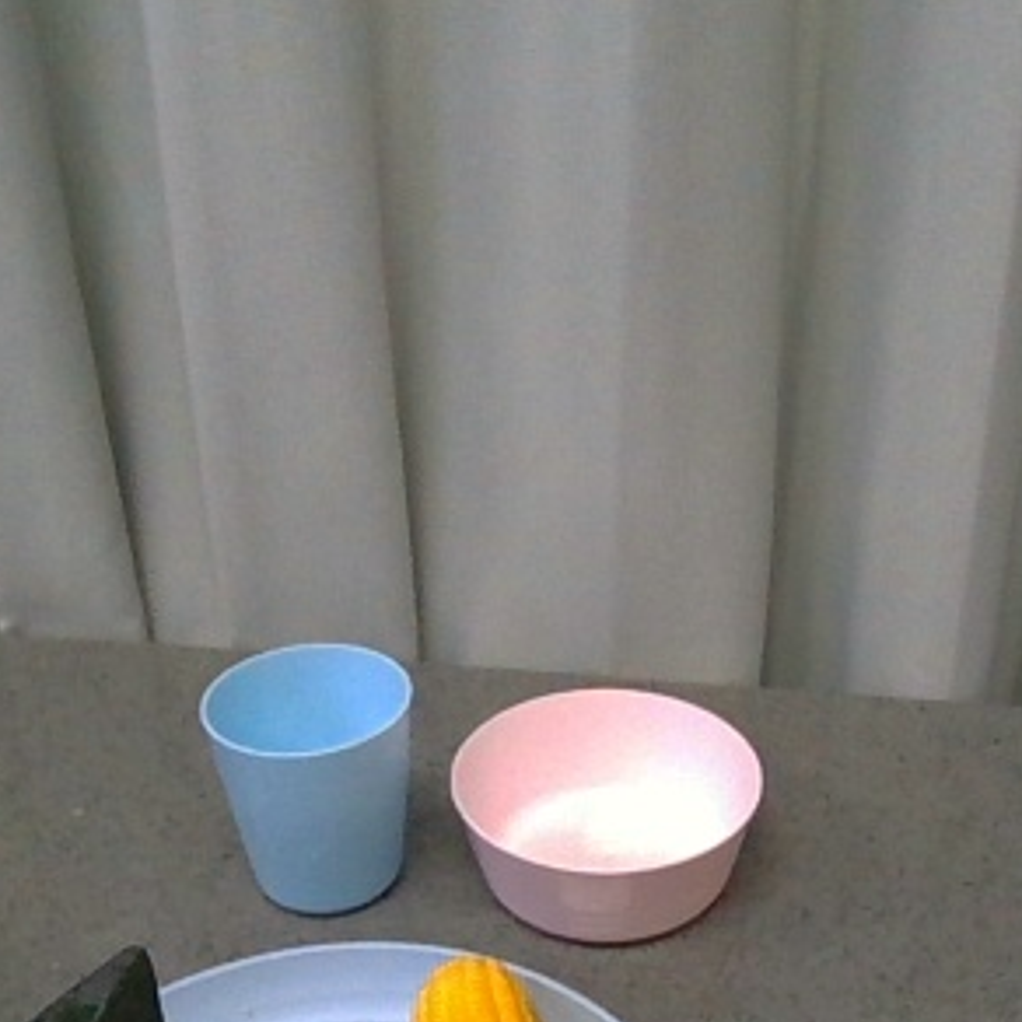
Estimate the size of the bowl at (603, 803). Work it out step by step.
Actual size ≈ 11.2 cm
Edge pixels: (463, 817), (750, 817)
Apparent size = 750 - 463 = 287 px
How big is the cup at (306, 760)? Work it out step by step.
Actual size ≈ 10.3 cm
Edge pixels: (306, 645), (306, 911)
Apparent size = 911 - 645 = 266 px
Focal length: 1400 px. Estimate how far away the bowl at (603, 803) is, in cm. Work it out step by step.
Distance from the camera = focal length * actual size / apparent size = 1400 * 11.2 / 287 = 54.6 cm
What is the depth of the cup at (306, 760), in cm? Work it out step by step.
Distance from the camera = focal length * actual size / apparent size = 1400 * 10.3 / 266 = 54.2 cm
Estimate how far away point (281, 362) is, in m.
0.620
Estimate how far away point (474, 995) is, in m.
0.436
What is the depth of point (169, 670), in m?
0.695
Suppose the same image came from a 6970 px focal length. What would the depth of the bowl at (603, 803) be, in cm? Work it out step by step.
Distance from the camera = focal length * actual size / apparent size = 6970 * 11.2 / 287 = 272.0 cm
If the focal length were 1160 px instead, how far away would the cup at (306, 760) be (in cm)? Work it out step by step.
Distance from the camera = focal length * actual size / apparent size = 1160 * 10.3 / 266 = 44.9 cm
